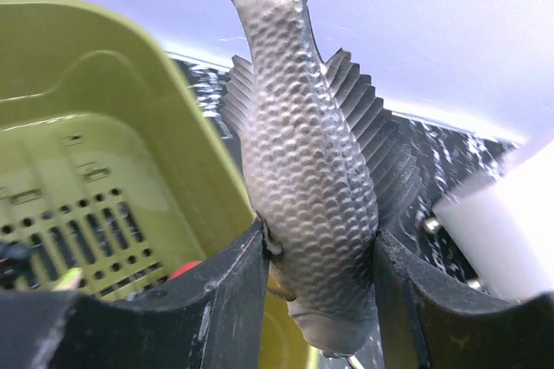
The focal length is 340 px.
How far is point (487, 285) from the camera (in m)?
0.531
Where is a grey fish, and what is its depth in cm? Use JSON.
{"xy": [309, 141], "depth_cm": 11.8}
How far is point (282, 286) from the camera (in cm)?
14.4
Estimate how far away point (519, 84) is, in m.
0.671
